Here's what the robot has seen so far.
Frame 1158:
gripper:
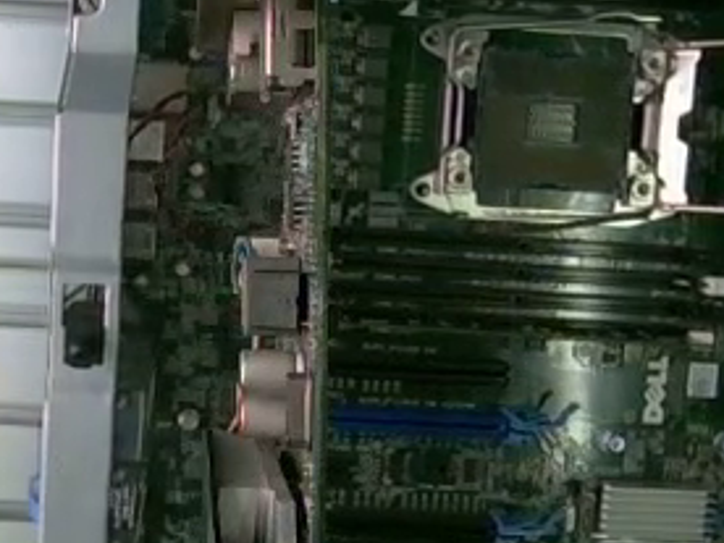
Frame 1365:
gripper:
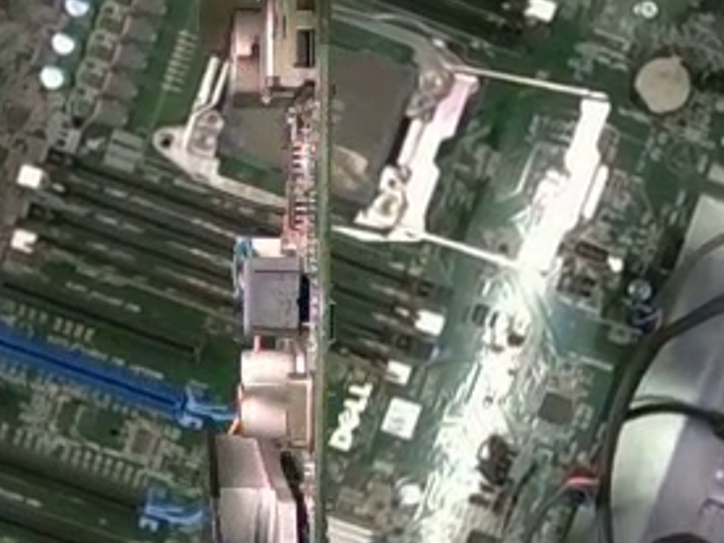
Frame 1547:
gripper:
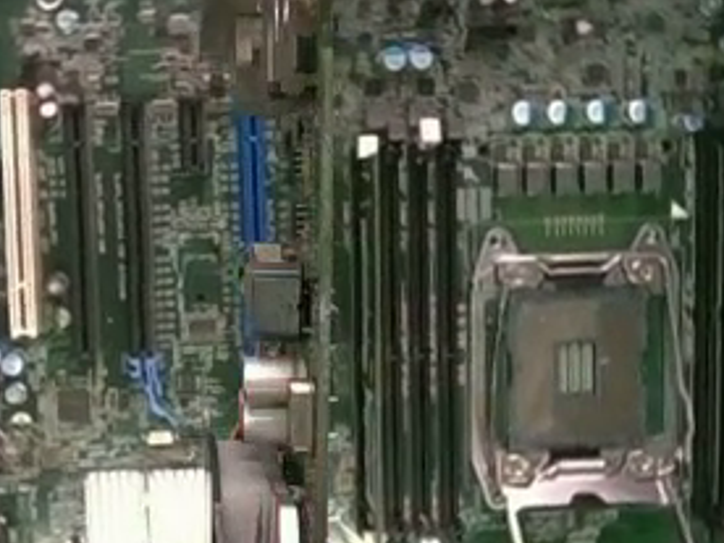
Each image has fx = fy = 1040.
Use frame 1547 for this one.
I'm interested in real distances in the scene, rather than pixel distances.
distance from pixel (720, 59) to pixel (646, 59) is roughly three centimetres
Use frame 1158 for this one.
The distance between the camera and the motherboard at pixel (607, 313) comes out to forty-one centimetres.
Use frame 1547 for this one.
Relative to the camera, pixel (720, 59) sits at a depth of thirty-nine centimetres.
